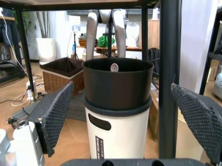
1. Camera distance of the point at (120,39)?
1.025 m.
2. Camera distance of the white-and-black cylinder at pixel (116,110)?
0.280 m.
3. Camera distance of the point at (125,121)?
0.284 m.
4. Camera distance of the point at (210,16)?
0.596 m.
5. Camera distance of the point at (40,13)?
2.606 m.
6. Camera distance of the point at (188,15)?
0.788 m.
